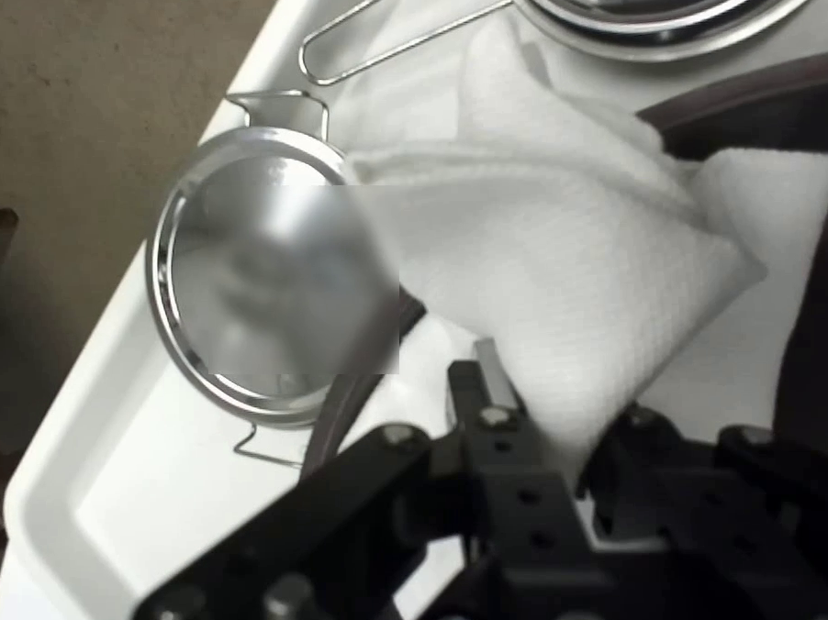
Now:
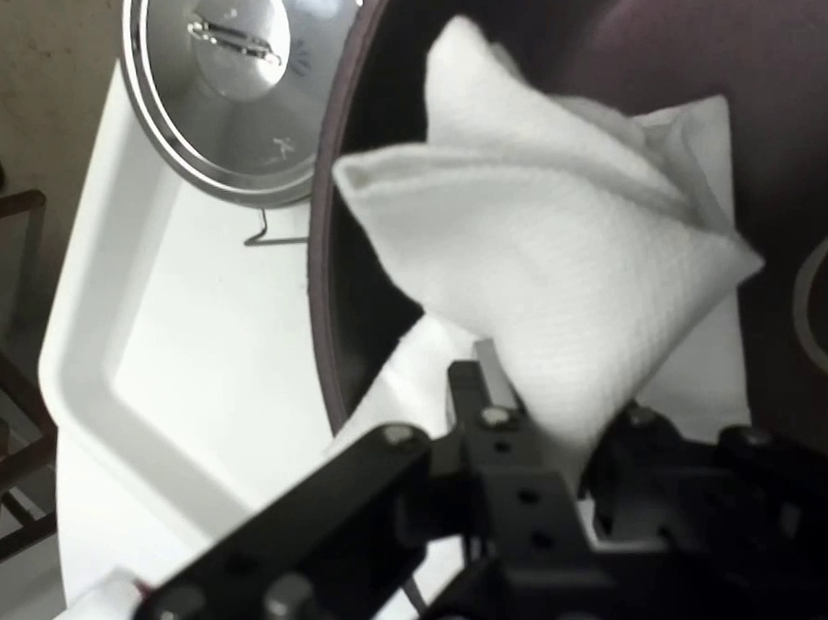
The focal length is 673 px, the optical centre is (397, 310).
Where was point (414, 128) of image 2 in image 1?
hidden
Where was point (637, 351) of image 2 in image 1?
moved
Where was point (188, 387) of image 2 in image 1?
[152, 526]
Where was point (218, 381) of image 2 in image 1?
[183, 527]
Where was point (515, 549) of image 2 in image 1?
on the gripper
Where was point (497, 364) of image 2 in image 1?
moved
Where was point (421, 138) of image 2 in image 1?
hidden
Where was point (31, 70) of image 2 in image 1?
[27, 93]
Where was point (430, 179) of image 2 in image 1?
moved
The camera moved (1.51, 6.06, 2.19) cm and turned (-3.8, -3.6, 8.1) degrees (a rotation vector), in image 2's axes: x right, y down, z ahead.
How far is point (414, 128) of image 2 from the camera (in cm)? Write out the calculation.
Same point in image 1: hidden, so can't triangulate
Depth: about 19.5 cm
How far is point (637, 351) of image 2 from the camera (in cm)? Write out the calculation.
Same point in image 1: it moved, so can't triangulate
Depth: about 12.9 cm
